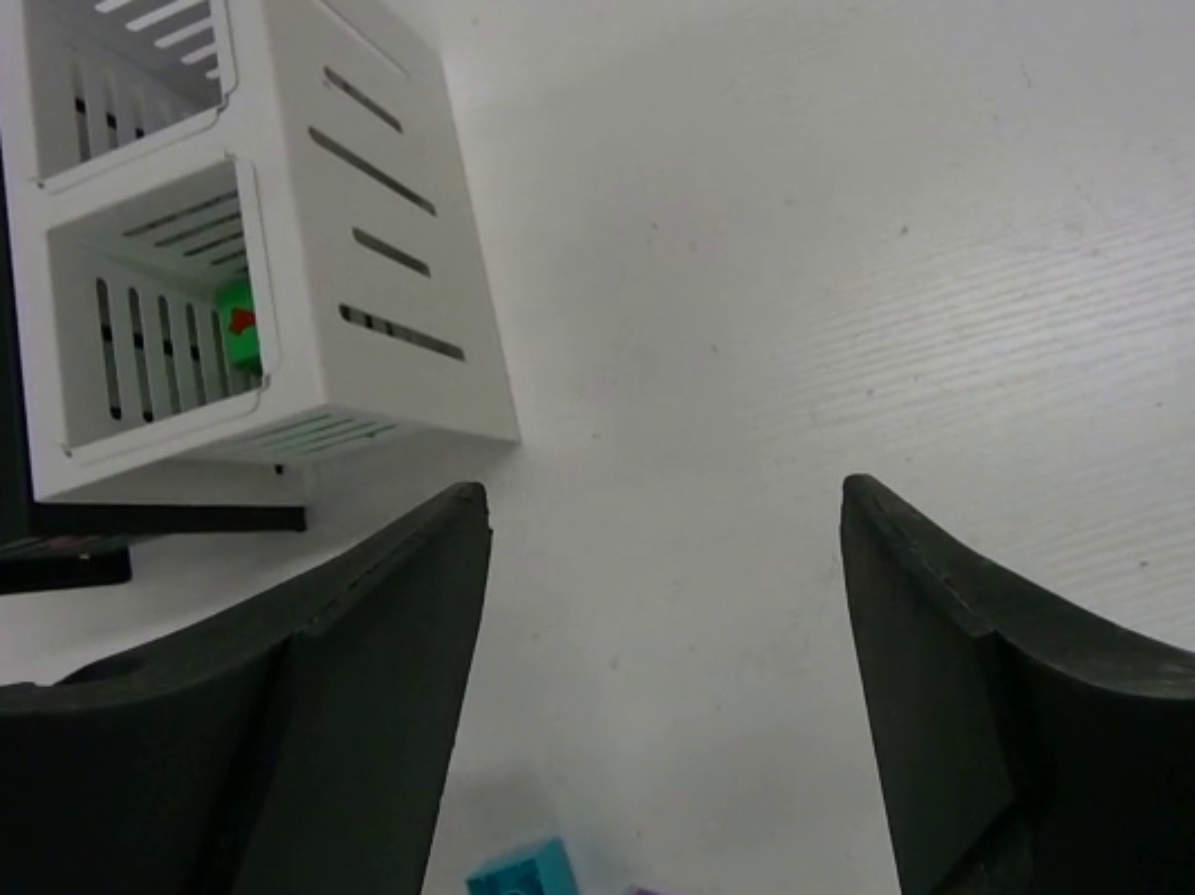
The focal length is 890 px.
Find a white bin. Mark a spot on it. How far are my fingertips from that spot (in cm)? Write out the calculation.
Where the fingertips would meet: at (663, 498), depth ≈ 14.9 cm
White bin: at (220, 113), depth ≈ 27.3 cm
Ahead = object depth - fingertip depth = 27.3 - 14.9 = 12.4 cm
Right of the fingertips ≈ -14.2 cm
Down from the fingertips ≈ -10.3 cm
Straight-line distance = sqrt(ahead^2 + right^2 + down^2) = sqrt(12.4^2 + (-14.2)^2 + (-10.3)^2) = 21.5 cm
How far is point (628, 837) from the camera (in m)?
0.339
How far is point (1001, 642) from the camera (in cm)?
7.9
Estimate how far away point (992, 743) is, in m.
0.074
